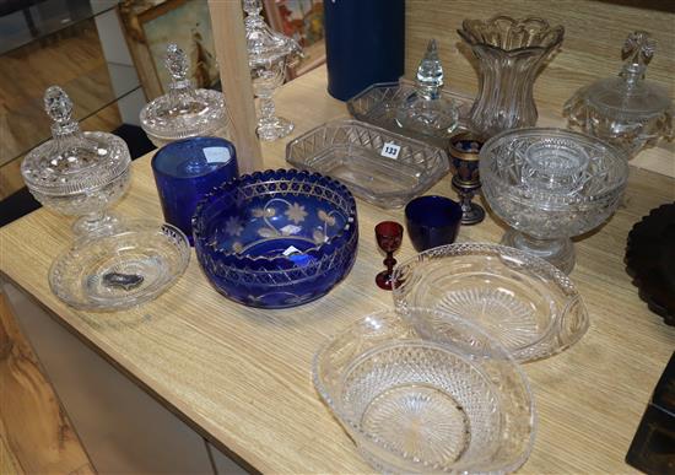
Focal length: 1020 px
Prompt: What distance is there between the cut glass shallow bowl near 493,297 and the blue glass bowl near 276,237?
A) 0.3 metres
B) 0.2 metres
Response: A) 0.3 metres

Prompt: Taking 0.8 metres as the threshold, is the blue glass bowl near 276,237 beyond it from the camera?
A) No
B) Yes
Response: B) Yes

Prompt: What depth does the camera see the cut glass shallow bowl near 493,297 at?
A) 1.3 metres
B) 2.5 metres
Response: A) 1.3 metres

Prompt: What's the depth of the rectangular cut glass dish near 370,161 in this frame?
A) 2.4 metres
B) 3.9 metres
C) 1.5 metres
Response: C) 1.5 metres

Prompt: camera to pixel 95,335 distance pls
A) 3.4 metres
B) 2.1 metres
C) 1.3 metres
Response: C) 1.3 metres

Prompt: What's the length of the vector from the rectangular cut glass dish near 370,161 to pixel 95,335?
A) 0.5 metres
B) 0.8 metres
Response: A) 0.5 metres

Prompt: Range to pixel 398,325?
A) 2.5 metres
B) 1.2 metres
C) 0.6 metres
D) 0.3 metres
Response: B) 1.2 metres

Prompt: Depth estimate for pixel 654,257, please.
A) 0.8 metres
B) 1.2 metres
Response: B) 1.2 metres

